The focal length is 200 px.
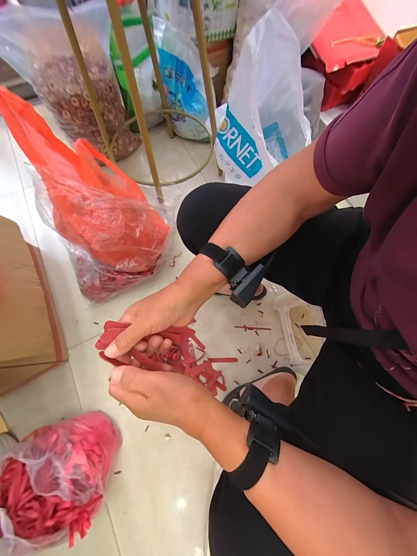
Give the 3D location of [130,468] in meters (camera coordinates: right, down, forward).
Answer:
(-0.241, 0.591, 0.613)

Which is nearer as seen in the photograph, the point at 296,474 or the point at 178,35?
the point at 296,474

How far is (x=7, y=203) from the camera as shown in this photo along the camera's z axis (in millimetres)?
936

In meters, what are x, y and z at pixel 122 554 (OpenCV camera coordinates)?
(-0.241, 0.772, 0.553)

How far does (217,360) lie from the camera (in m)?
0.71

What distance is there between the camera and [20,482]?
478 millimetres

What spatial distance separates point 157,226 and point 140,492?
2.643 ft

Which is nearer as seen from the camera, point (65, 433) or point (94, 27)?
point (65, 433)

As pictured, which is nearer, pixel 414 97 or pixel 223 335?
pixel 414 97

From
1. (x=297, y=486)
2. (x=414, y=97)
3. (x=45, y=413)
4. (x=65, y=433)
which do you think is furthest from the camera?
(x=45, y=413)

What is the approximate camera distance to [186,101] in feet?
2.87

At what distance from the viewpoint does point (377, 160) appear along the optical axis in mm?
182

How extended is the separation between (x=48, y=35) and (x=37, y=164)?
1.881ft

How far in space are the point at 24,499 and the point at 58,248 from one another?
2.538 ft

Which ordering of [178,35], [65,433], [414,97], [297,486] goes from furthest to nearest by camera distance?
[178,35] → [65,433] → [297,486] → [414,97]

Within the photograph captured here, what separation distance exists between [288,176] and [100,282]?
642mm

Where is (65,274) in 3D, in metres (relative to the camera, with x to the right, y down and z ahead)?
(-0.579, -0.013, 0.800)

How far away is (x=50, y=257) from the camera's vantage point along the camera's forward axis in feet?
2.70

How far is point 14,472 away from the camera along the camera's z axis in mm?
489

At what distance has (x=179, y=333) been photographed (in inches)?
12.05

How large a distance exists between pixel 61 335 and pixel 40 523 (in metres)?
0.46

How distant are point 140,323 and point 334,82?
1.06m

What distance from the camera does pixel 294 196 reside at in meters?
0.27
